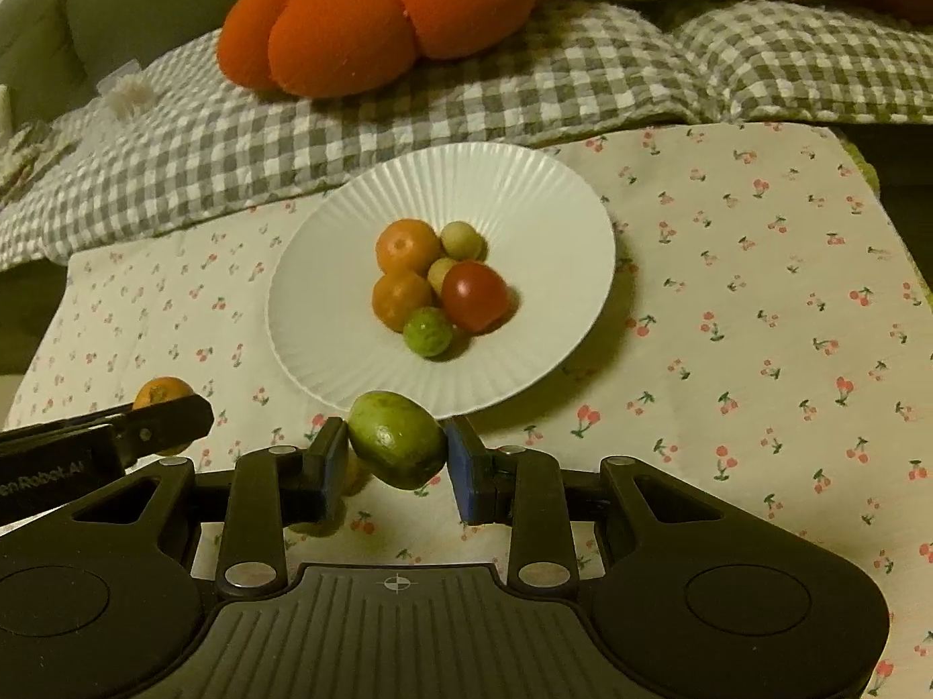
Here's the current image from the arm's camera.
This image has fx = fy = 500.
Width of the green fruit greater than 70 mm?
no
Depth-wise, which is further back, the cherry-print cloth or the green fruit?
the cherry-print cloth
